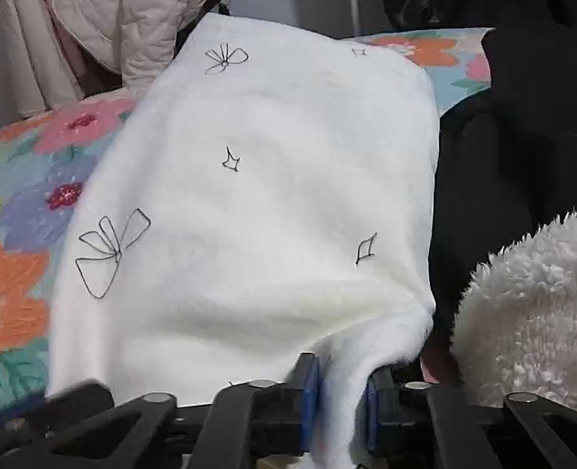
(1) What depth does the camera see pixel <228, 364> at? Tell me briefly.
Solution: 138 mm or so.
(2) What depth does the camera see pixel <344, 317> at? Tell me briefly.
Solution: 138 mm or so.
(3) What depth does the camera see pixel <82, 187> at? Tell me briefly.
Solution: 445 mm or so.
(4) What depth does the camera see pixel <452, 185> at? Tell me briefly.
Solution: 254 mm or so.
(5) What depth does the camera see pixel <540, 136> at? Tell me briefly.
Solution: 229 mm or so.
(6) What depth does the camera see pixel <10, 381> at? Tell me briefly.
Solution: 264 mm or so.
